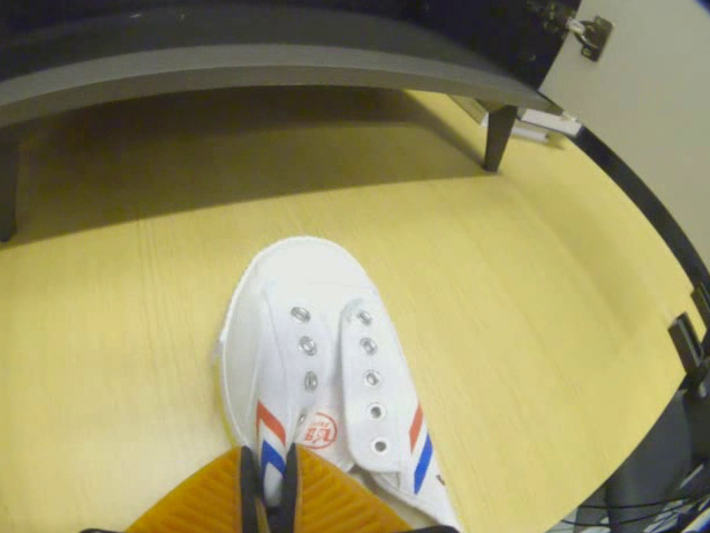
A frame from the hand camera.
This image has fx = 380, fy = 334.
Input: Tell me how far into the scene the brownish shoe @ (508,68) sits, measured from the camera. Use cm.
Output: no brownish shoe visible
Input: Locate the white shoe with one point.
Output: (306,342)
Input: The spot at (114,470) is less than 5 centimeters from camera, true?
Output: no
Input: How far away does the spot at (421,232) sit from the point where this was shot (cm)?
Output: 28.8 centimeters
